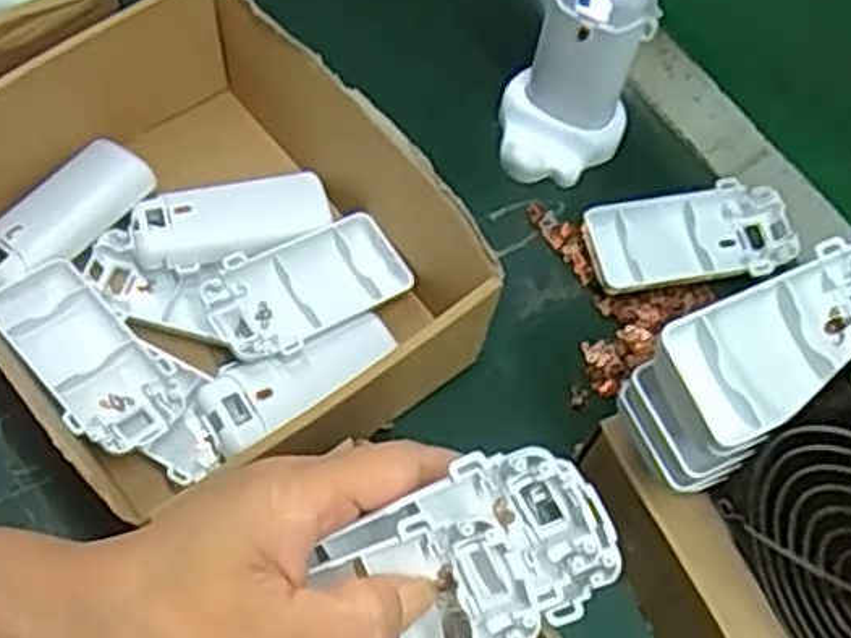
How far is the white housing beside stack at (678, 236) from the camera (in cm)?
45.6
